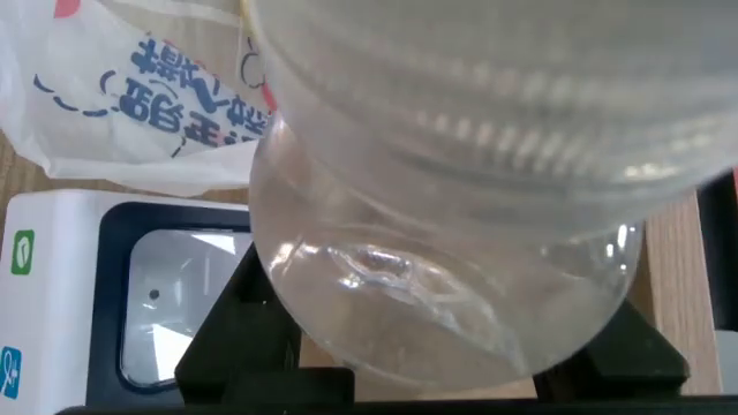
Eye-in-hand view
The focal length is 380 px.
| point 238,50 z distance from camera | 27.7 cm |
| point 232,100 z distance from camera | 26.6 cm |
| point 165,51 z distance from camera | 22.9 cm |
